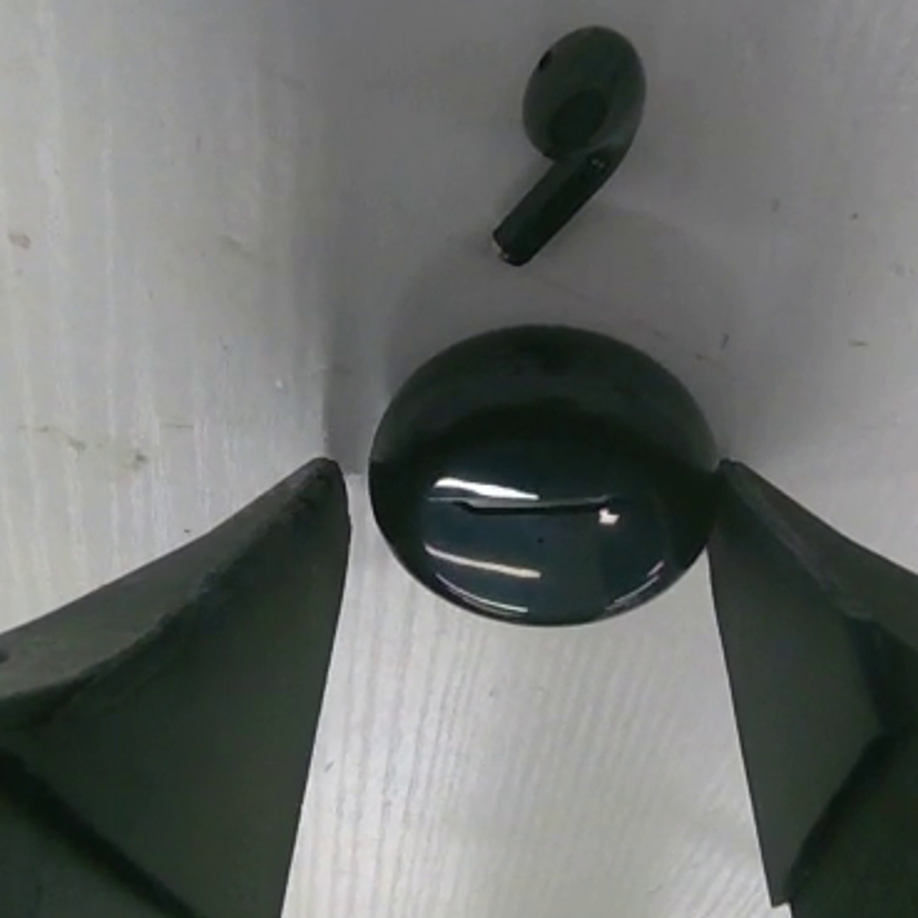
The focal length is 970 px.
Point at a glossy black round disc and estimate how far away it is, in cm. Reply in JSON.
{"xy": [541, 456], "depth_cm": 12.6}
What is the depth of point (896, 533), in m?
0.16
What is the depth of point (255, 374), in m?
0.14
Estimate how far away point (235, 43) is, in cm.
11.5
